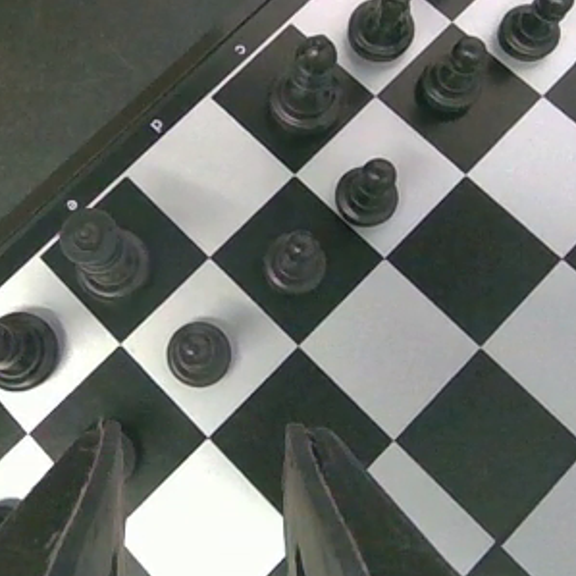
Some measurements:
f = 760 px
the black pawn at pixel x=528, y=35 span across = 1.3 cm.
the black pawn at pixel x=528, y=35 tip-to-tip length = 2.1 cm.
the board observed depth = 18.3 cm.
dist the board at pixel x=555, y=353 to the black pawn at pixel x=528, y=35 = 8.2 cm.
